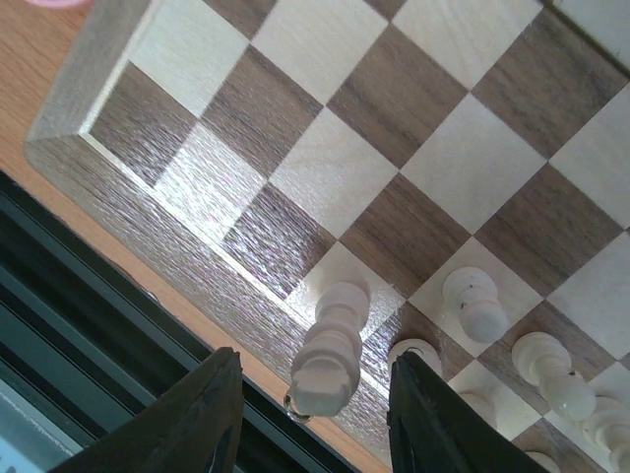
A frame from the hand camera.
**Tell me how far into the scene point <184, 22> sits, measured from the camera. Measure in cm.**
Depth: 12.1 cm.

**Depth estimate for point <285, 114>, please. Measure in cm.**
Approximately 12.2 cm.

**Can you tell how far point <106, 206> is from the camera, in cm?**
Close to 14.1 cm.

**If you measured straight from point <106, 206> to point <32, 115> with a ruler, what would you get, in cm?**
My estimate is 6.6 cm.

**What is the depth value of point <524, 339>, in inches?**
It's 4.8 in away.

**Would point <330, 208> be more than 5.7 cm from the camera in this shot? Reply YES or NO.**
YES

